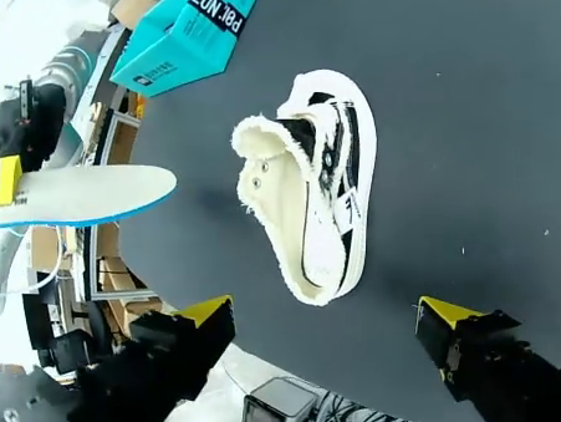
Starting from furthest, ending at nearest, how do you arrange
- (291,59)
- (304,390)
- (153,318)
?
1. (304,390)
2. (291,59)
3. (153,318)

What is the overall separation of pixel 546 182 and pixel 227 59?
0.55 metres

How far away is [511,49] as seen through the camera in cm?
17.6

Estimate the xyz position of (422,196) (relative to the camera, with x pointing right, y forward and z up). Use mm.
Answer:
(144, 239, 15)

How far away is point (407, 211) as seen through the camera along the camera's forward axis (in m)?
0.25

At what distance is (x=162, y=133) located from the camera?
0.56 metres

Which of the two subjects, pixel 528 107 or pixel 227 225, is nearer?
pixel 528 107

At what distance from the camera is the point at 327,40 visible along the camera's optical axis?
1.077ft

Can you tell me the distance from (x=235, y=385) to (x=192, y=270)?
53.11 inches

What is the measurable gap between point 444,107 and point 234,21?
0.44m

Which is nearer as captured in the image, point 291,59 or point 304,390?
point 291,59

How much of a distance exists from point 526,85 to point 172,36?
516mm

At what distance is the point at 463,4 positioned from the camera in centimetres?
21.1

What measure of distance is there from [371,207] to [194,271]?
31.2cm

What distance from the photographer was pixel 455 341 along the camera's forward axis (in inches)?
2.39

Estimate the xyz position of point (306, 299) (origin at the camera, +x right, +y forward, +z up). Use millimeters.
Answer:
(24, 250, -88)

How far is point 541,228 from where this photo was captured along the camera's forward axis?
0.523 ft

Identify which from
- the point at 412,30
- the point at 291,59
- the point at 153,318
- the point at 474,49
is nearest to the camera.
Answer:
the point at 153,318

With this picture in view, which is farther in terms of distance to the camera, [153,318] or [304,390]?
[304,390]

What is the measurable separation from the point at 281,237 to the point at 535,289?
0.898 ft

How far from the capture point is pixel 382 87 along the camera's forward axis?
0.899ft

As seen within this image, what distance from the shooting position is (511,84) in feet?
0.59

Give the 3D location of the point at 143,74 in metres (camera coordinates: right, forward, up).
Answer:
(-0.331, 0.485, 0.305)
